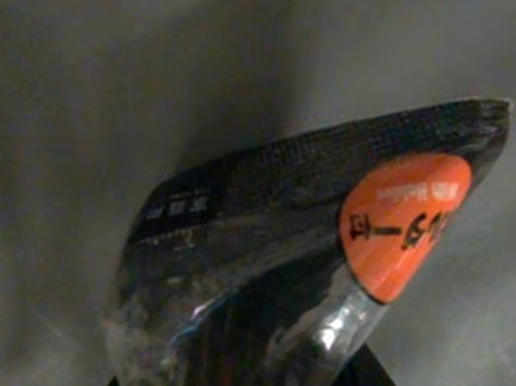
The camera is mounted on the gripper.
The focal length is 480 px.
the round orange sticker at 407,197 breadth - 1.3 centimeters.
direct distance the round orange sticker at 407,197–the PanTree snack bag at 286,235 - 1.7 centimeters.
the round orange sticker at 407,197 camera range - 6.3 centimeters.
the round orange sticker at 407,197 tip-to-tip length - 1.9 centimeters.
